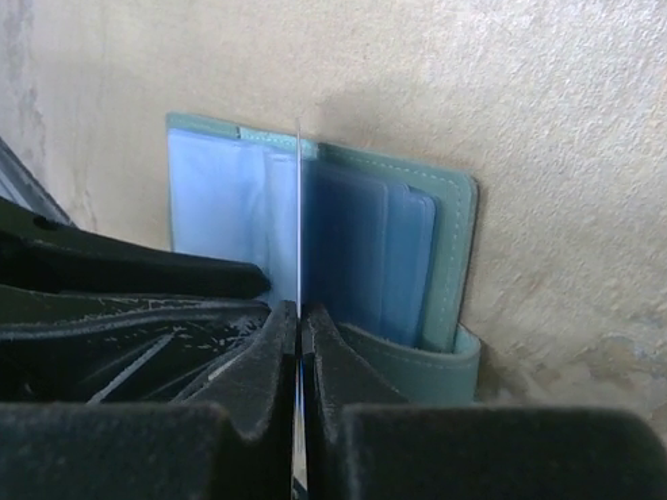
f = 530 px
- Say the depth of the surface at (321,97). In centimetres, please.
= 17.1
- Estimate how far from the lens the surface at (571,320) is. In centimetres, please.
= 12.3
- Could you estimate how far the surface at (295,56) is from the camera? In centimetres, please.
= 17.6
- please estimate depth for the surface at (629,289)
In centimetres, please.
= 11.3
